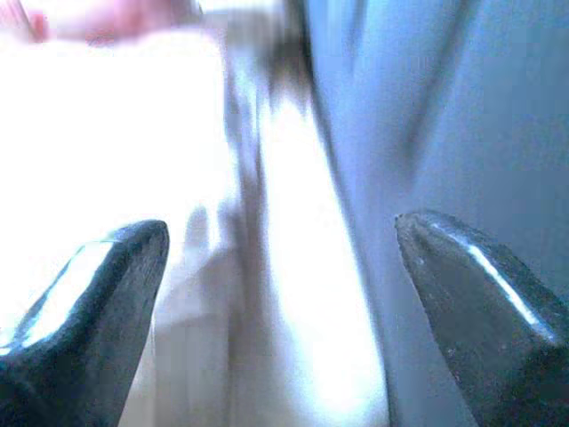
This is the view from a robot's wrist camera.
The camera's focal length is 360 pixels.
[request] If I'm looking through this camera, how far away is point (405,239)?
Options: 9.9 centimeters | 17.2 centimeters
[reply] 9.9 centimeters
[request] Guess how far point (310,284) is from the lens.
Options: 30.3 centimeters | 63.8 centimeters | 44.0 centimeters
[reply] 44.0 centimeters
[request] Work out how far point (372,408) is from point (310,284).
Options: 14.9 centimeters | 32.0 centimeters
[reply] 14.9 centimeters
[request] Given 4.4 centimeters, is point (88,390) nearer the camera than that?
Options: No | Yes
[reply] No
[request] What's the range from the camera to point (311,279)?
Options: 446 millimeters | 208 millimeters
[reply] 446 millimeters
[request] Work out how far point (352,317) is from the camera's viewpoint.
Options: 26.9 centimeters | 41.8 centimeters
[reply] 41.8 centimeters
